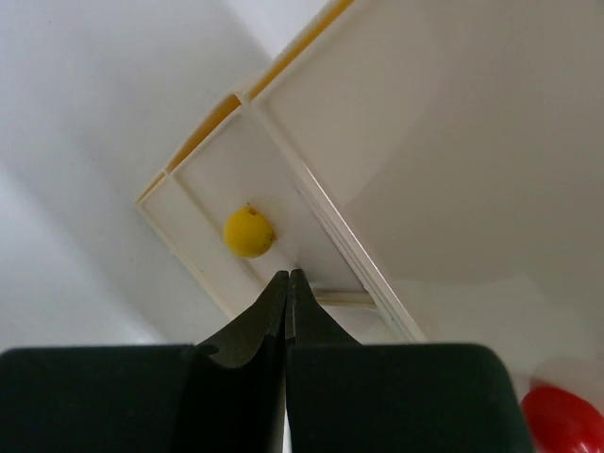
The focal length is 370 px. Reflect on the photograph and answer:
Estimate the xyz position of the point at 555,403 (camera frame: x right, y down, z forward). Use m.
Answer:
(0.065, 0.045, 0.095)

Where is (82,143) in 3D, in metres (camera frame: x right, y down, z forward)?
(-0.131, -0.051, 0.219)

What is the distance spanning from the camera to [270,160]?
11.6 cm

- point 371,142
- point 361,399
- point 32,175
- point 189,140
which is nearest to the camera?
point 361,399

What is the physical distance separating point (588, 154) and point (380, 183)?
1.72 inches

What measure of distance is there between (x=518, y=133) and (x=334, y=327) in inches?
2.23

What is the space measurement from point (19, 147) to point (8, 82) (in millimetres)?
37

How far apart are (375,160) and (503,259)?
0.038 meters

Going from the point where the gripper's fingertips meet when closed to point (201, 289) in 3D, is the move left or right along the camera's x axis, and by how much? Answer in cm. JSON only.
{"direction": "left", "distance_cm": 6.3}

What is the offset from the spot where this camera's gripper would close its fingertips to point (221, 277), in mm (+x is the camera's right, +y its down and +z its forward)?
(-42, 9, 63)

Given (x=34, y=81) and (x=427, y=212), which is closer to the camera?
(x=427, y=212)

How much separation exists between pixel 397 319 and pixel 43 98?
0.742ft

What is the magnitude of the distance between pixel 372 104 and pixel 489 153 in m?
0.028

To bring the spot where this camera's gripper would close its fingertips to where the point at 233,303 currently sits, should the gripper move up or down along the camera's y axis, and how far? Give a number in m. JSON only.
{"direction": "down", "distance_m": 0.026}

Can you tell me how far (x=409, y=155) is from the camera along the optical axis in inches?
3.44

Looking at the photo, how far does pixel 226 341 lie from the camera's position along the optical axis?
80 millimetres

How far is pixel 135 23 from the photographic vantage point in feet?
0.808

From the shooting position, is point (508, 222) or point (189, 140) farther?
point (189, 140)

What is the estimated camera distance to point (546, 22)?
0.060 meters

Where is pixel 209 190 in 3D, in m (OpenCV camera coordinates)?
(-0.039, -0.016, 0.154)

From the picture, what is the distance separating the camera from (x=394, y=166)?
3.59 inches

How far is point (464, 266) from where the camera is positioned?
0.095m

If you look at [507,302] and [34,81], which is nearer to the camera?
[507,302]

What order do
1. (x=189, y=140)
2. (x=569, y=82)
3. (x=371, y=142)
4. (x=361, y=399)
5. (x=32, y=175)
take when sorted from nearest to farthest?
1. (x=361, y=399)
2. (x=569, y=82)
3. (x=371, y=142)
4. (x=189, y=140)
5. (x=32, y=175)

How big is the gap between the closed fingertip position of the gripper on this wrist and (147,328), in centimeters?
12.6

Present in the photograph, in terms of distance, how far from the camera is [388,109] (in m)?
0.084

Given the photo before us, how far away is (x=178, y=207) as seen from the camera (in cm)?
18.8
